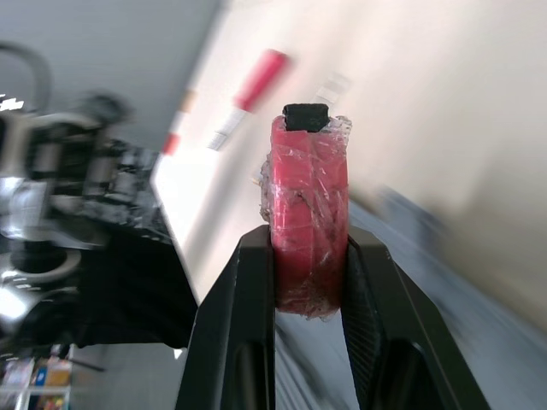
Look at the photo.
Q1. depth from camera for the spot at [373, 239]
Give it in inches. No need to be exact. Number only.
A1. 3

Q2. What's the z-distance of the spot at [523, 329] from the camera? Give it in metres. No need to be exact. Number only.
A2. 0.13

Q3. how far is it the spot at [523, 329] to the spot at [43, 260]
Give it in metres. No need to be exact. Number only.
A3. 0.36

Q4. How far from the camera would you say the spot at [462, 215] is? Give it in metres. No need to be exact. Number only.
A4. 0.16

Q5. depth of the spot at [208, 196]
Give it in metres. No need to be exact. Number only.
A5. 0.45

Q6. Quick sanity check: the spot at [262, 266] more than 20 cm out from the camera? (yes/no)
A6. no

